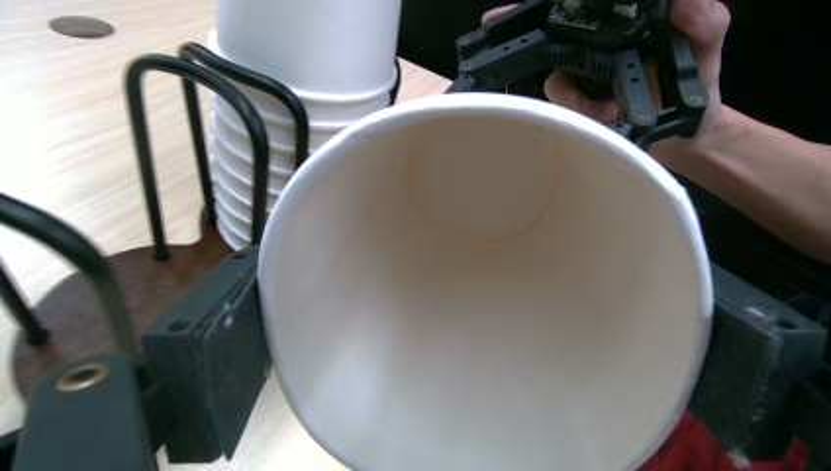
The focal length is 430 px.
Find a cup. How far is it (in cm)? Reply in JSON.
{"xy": [483, 269], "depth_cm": 12.9}
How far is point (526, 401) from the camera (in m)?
0.095
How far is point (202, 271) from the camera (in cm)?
23.5
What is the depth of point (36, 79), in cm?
33.2
